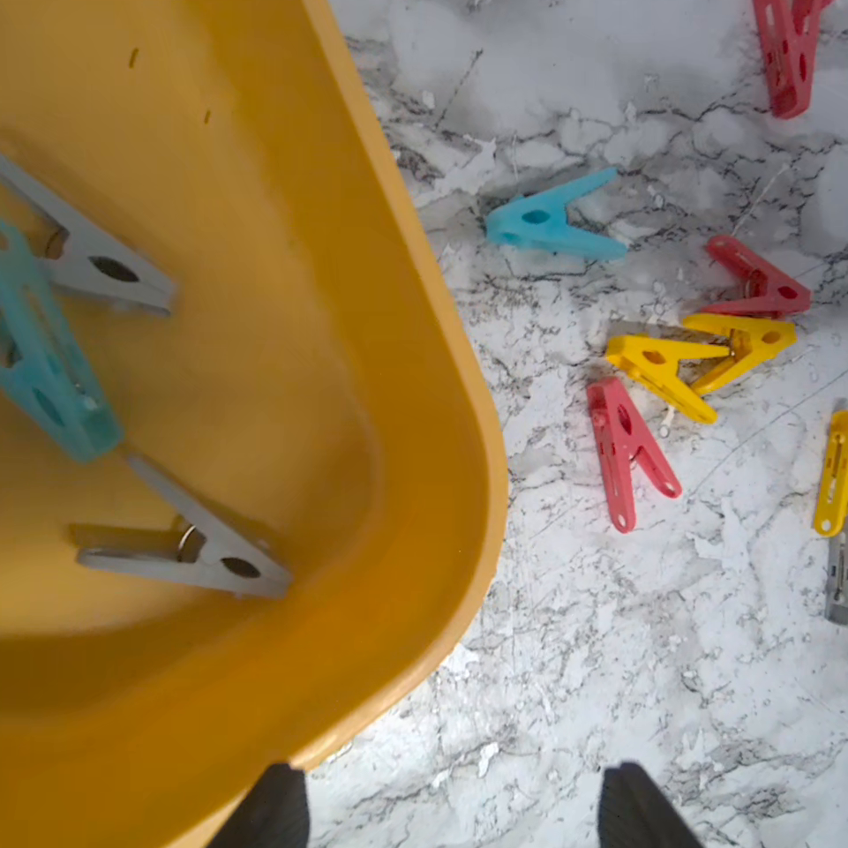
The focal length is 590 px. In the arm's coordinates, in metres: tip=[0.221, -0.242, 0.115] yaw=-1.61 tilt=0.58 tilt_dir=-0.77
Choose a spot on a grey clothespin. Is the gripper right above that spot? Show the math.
Grey clothespin: at (99, 266)
Spot straight below the gripper: (364, 682)
Gap right in the picture ≈ -0.055 m
Gap up in the picture ≈ 0.094 m
Picture right, in the arm's axes = (cos(yaw), sin(yaw)) = (cos(-1.61), sin(-1.61)) = (-0.039, -0.999)
Picture up, in the arm's axes = (-sin(yaw), cos(yaw)) = (0.999, -0.039)
Move = gap right × picture right + gap up × picture up = -0.055 × (-0.039, -0.999) + 0.094 × (0.999, -0.039) = (0.096, 0.051) m
Goal = tip + move = (0.221, -0.242) + (0.096, 0.051) = (0.317, -0.191) m
Length of the move = √(0.096² + 0.051²) = 0.109 m
Lined up (within 0.02 m)? 0.109 ≥ 0.02, so no
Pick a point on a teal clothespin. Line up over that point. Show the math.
Teal clothespin: at (22, 348)
Spot straight below the gripper: (364, 682)
Gap right in the picture ≈ -0.071 m
Gap up in the picture ≈ 0.073 m
Picture right, in the arm's axes = (cos(yaw), sin(yaw)) = (cos(-1.61), sin(-1.61)) = (-0.039, -0.999)
Picture up, in the arm's axes = (-sin(yaw), cos(yaw)) = (0.999, -0.039)
Move = gap right × picture right + gap up × picture up = -0.071 × (-0.039, -0.999) + 0.073 × (0.999, -0.039) = (0.076, 0.068) m
Goal = tip + move = (0.221, -0.242) + (0.076, 0.068) = (0.297, -0.174) m
Length of the move = √(0.076² + 0.068²) = 0.102 m
Already lined up (within 0.02 m)? 0.102 ≥ 0.02, so no
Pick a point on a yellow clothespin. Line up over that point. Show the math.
Yellow clothespin: at (845, 480)
Spot straight below the gripper: (364, 682)
Gap right in the picture ≈ 0.233 m
Gap up in the picture ≈ 0.031 m
Picture right, in the arm's axes = (cos(yaw), sin(yaw)) = (cos(-1.61), sin(-1.61)) = (-0.039, -0.999)
Picture up, in the arm's axes = (-sin(yaw), cos(yaw)) = (0.999, -0.039)
Move = gap right × picture right + gap up × picture up = 0.233 × (-0.039, -0.999) + 0.031 × (0.999, -0.039) = (0.022, -0.234) m
Goal = tip + move = (0.221, -0.242) + (0.022, -0.234) = (0.243, -0.476) m
Length of the move = √(0.022² + (-0.234)²) = 0.235 m
Already lined up (within 0.02 m)? 0.235 ≥ 0.02, so no
